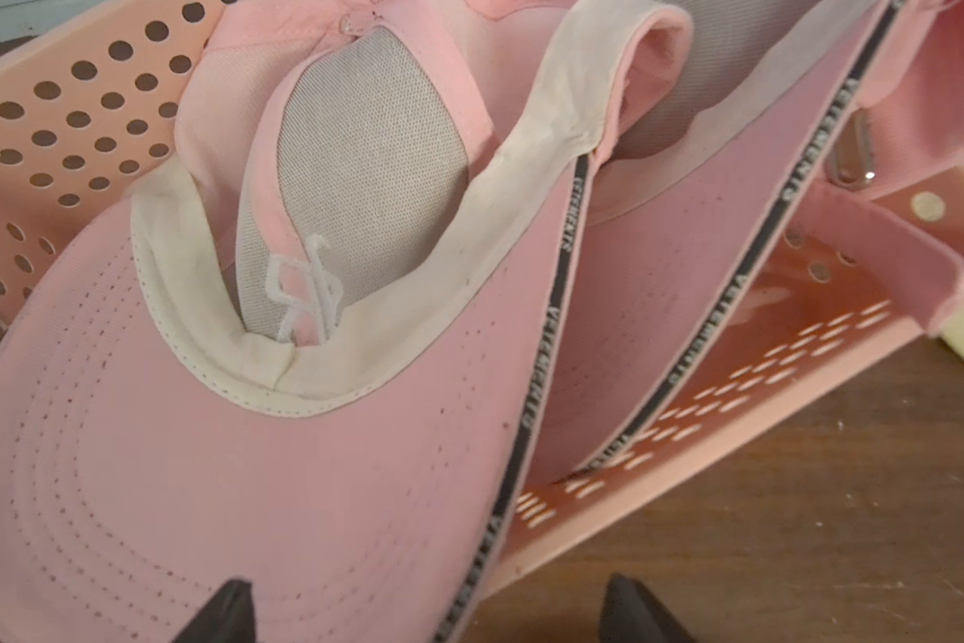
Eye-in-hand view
Question for the scene: gripper goes 0.13 m ahead in its facing direction — is the brim at pixel (129, 492) still beyond it?
A) No
B) Yes
=> A)
Is the pink cap at pixel (285, 433) beyond where the jaws end up after a 0.1 m advance along their pointing direction?
A) No
B) Yes
=> A)
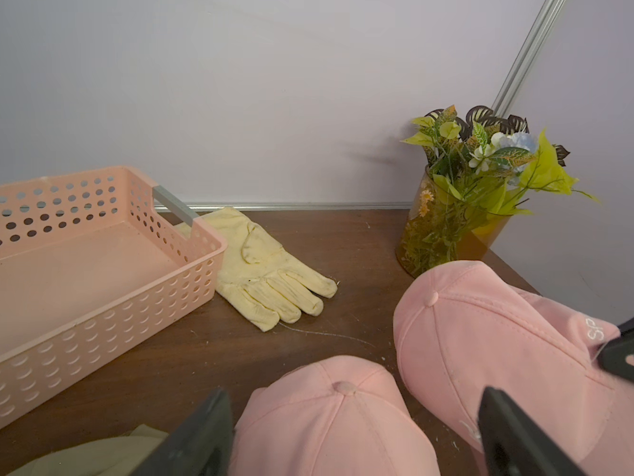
Question for the scene: gripper goes 0.1 m ahead in its facing direction — is the pink perforated basket at pixel (44, 271) still beyond it?
A) Yes
B) No
=> A)
Is the pink cap at pixel (478, 332) beyond where the jaws end up after a 0.16 m advance along their pointing direction?
A) No
B) Yes
=> A)
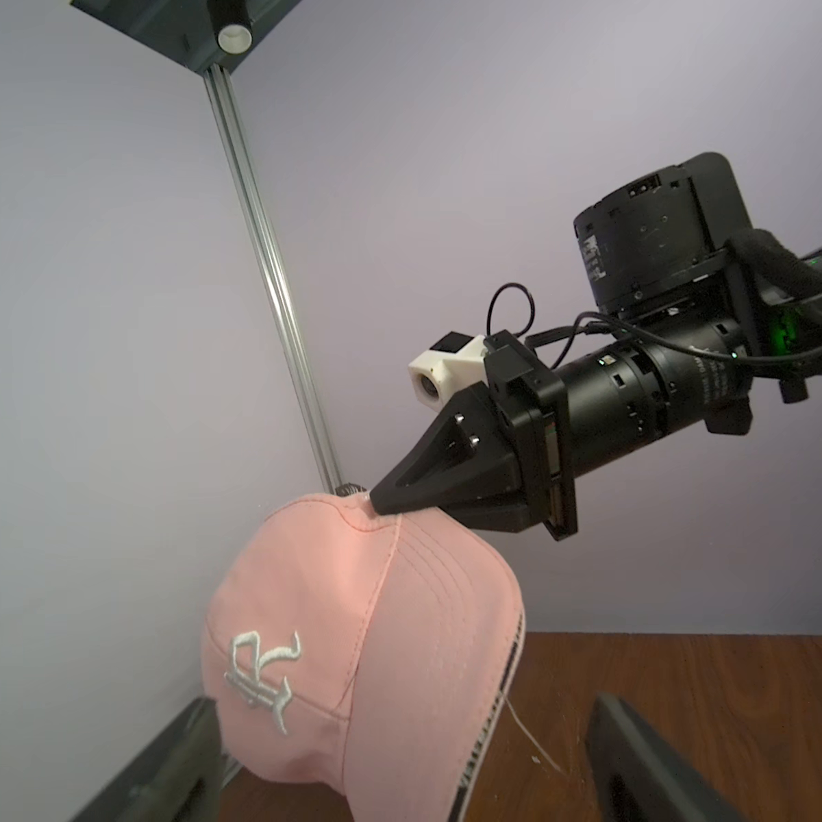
Question for the scene: gripper goes 0.05 m ahead in its facing direction — is the pink cap at pixel (366, 623) still beyond it?
A) No
B) Yes
=> B)
